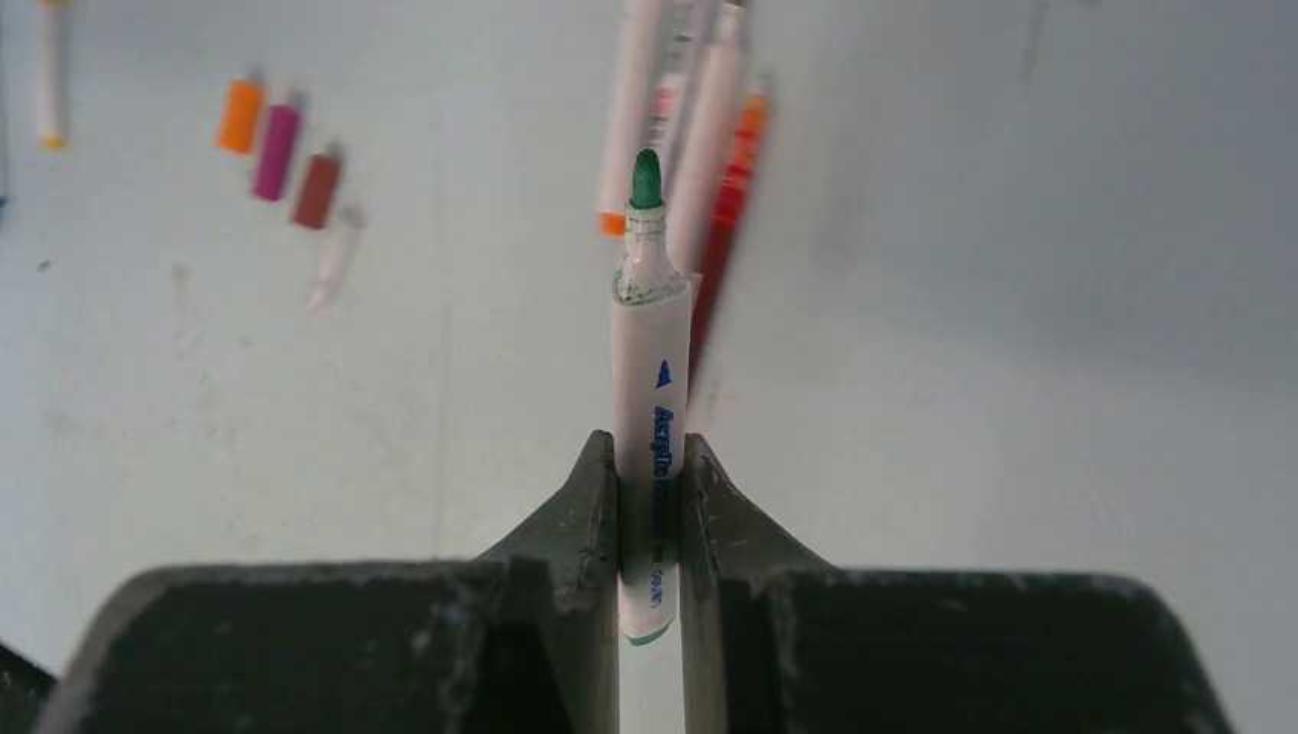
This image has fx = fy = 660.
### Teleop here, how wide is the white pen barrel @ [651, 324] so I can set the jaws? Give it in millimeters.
Something like 11 mm.

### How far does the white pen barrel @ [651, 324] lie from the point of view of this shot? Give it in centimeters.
About 10 cm.

